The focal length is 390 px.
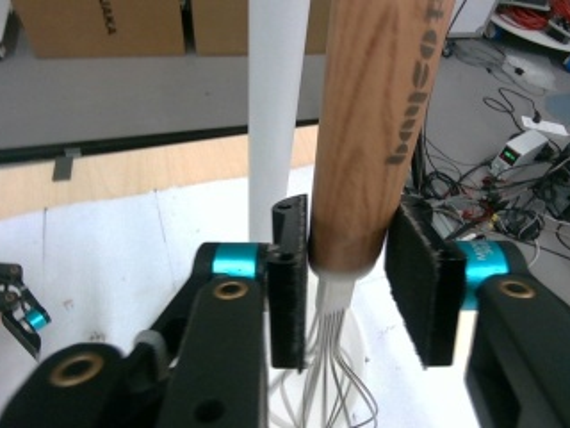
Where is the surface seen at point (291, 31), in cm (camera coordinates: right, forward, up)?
(0.2, 12.0, 5.7)

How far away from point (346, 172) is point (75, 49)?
1.955m

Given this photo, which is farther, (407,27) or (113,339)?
(113,339)

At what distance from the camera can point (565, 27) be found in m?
2.249

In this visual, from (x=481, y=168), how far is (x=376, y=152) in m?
1.758

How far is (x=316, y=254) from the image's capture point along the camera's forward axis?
0.108 m

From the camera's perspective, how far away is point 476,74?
2158mm

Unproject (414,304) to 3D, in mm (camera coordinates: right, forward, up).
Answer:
(30, 87, -21)

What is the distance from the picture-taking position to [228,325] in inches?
2.43

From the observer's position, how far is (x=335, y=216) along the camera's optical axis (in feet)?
0.314

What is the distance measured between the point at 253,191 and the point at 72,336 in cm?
30.6

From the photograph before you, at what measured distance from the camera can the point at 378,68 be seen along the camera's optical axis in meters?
0.074

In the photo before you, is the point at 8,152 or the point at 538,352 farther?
the point at 8,152

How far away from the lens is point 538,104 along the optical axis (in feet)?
6.614

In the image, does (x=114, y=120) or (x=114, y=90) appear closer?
(x=114, y=120)

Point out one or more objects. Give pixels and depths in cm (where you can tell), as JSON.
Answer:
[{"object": "wires", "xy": [330, 375]}, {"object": "pole", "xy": [276, 98], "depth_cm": 13.7}, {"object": "handle", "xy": [371, 134], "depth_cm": 8.2}]

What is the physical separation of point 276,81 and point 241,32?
1869 millimetres

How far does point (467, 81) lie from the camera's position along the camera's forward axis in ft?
6.865
